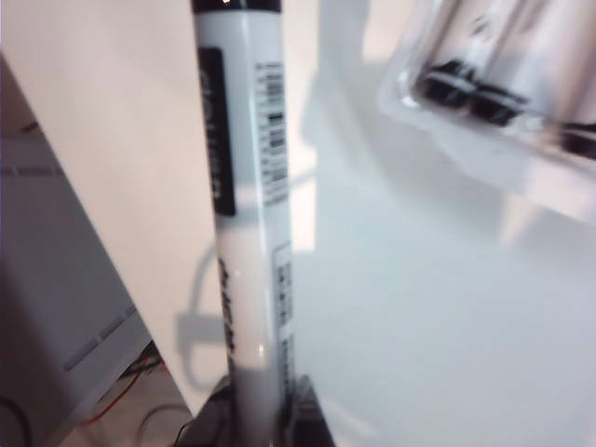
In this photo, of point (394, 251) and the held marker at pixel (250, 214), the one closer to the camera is the held marker at pixel (250, 214).
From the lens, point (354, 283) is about 166 mm away.
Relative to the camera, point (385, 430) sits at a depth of 178 mm.
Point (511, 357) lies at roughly 162 mm from the camera.
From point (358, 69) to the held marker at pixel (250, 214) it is 99 mm.
